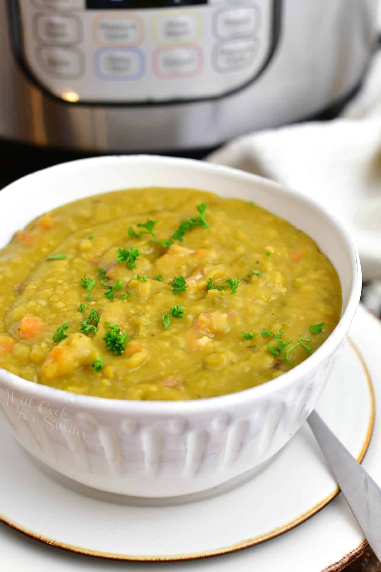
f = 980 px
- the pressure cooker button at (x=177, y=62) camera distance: 19.8 inches.
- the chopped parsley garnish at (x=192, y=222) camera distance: 16.4 inches.
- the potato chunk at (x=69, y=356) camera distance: 13.5 inches.
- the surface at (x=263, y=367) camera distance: 13.6 inches.
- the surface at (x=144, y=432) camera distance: 12.7 inches.
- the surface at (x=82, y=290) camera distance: 15.0 inches.
